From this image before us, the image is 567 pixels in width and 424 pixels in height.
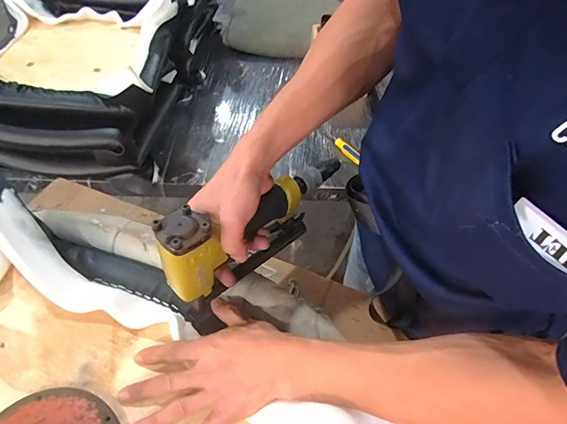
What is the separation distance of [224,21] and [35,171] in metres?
0.931

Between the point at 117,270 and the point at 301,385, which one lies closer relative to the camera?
the point at 301,385

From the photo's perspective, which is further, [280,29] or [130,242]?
[280,29]

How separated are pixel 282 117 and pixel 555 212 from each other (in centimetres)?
25.3

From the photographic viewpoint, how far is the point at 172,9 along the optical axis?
1.064m

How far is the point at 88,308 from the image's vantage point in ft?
1.435

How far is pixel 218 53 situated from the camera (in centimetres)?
141.4

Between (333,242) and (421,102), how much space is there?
1.623m

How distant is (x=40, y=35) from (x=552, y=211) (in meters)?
1.267

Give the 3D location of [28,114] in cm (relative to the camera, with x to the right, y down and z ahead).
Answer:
(-59.5, -22.8, 89.9)

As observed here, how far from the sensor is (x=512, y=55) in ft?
0.594

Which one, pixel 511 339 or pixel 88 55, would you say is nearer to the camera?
pixel 511 339

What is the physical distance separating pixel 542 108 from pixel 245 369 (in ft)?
1.027

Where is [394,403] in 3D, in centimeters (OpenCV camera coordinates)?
(8.4, 14.5, 29.2)

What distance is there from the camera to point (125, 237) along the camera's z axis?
0.501 m

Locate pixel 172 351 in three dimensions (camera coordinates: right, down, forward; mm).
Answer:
(-116, 145, 402)

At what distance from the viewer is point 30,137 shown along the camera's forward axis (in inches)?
37.30

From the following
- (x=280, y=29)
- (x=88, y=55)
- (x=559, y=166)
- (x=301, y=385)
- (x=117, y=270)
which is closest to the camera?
(x=559, y=166)

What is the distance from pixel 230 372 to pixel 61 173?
0.876 meters

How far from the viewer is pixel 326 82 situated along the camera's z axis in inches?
15.27

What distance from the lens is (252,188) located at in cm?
37.6

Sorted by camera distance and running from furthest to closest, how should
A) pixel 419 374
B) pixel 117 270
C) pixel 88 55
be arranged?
pixel 88 55 → pixel 117 270 → pixel 419 374

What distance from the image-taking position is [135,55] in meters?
1.033
